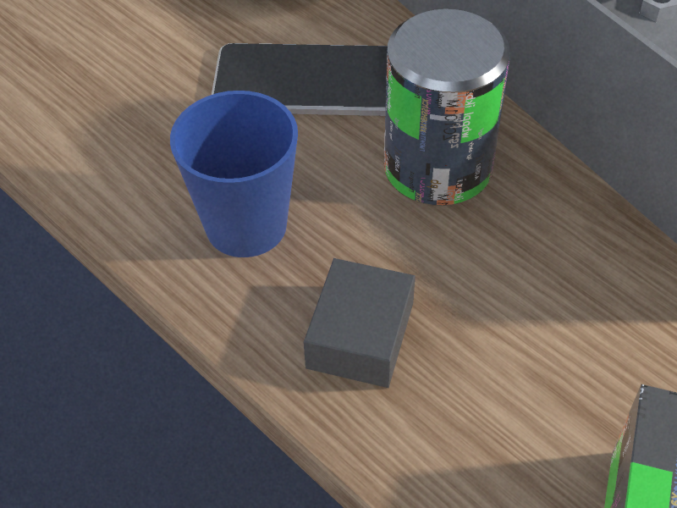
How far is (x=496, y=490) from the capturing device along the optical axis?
555 millimetres

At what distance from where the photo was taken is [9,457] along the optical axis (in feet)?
4.691

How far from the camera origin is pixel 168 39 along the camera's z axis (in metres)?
0.788

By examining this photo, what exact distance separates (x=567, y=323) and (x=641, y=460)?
0.148 meters

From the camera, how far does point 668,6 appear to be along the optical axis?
2.551 ft

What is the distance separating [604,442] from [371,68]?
0.327 meters

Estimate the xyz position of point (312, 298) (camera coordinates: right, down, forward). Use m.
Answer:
(-0.016, 0.028, 0.636)

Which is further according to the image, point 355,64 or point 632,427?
point 355,64

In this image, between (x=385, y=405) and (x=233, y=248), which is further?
(x=233, y=248)

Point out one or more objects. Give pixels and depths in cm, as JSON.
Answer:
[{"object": "phone", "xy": [308, 76], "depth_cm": 74.8}, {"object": "can", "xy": [443, 105], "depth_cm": 60.4}]

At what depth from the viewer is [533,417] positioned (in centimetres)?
58.2

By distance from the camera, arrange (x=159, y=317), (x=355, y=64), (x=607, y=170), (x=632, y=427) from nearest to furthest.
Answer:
(x=632, y=427) → (x=159, y=317) → (x=607, y=170) → (x=355, y=64)

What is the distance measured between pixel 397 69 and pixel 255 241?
0.138 m

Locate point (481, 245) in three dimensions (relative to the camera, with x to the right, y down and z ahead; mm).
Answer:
(92, -5, 659)

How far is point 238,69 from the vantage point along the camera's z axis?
753 millimetres

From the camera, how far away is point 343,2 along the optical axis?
812 mm

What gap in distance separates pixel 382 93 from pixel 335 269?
17.9 centimetres

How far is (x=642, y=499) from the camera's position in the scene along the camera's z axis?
18.56 inches
